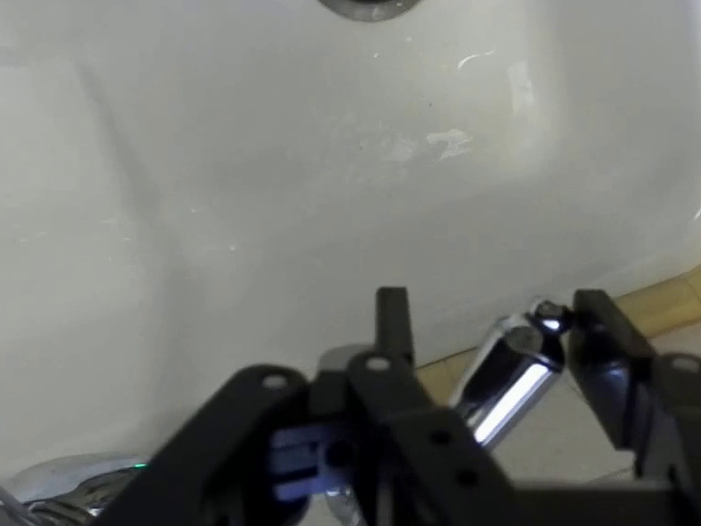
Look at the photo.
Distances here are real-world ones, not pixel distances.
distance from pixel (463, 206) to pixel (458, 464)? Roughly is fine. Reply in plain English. approx 17 inches
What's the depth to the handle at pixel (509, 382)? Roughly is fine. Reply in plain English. Somewhere near 7 inches.
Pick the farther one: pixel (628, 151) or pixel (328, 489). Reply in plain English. Pixel (628, 151), by depth.
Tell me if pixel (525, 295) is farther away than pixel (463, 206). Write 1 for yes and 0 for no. 0
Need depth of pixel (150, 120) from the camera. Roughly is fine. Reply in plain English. It's 19 inches away.
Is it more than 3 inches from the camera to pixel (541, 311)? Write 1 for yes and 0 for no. 1
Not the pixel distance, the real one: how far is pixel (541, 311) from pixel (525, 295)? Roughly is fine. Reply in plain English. 10 inches or so.
